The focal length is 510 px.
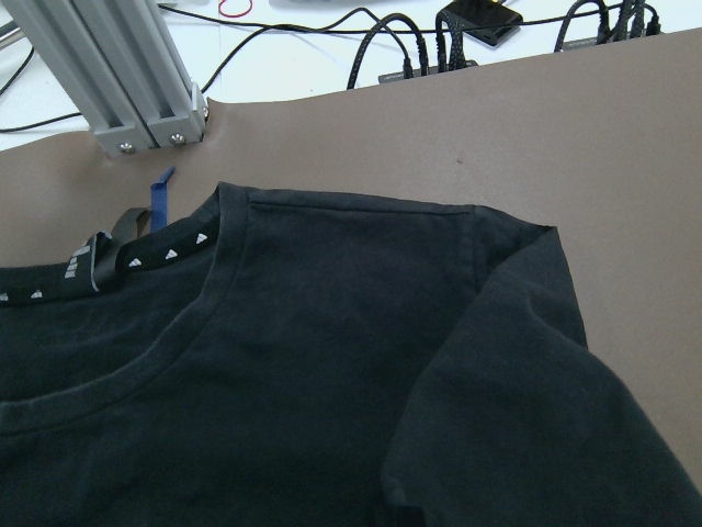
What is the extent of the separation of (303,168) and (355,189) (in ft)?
0.124

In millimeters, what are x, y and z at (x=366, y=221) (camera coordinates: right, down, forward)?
(8, -23, 287)

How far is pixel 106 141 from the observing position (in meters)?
0.318

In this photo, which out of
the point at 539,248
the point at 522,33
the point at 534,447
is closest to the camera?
the point at 534,447

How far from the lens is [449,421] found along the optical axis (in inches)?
8.47

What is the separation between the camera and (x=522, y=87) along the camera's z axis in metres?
0.336

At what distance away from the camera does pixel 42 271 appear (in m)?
0.289

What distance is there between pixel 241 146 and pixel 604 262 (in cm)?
22.6

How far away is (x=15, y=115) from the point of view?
0.527 m

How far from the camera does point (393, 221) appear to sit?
285 millimetres

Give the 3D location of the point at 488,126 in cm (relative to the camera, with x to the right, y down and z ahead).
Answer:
(8.6, -8.6, 32.1)

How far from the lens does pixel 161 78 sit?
0.942 ft

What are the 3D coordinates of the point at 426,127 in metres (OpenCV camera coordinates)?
(0.047, -0.086, 0.325)

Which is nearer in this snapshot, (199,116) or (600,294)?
(600,294)

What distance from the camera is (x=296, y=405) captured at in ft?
0.784

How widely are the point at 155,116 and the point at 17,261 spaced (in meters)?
0.118

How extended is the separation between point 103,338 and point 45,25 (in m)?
0.160

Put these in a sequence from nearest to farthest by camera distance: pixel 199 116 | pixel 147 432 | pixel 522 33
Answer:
pixel 147 432
pixel 199 116
pixel 522 33

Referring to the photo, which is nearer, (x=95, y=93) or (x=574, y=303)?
(x=574, y=303)

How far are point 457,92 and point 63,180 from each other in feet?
0.867

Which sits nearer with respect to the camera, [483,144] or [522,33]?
[483,144]

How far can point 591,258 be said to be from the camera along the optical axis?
26.8 centimetres

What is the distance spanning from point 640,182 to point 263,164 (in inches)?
8.78
